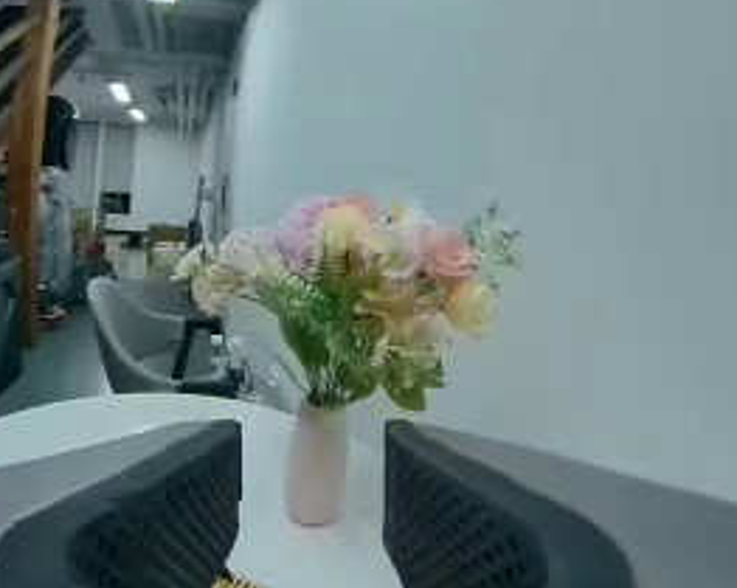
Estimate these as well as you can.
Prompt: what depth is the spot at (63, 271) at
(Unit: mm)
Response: About 2693 mm

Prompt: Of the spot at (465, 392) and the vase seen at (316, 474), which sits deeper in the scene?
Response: The spot at (465, 392)

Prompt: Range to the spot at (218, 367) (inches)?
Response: About 48.2 in

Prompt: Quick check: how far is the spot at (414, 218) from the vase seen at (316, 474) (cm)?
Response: About 25.6 cm

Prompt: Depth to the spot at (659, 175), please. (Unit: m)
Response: About 0.294 m

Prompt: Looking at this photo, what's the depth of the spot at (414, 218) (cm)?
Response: About 27.2 cm

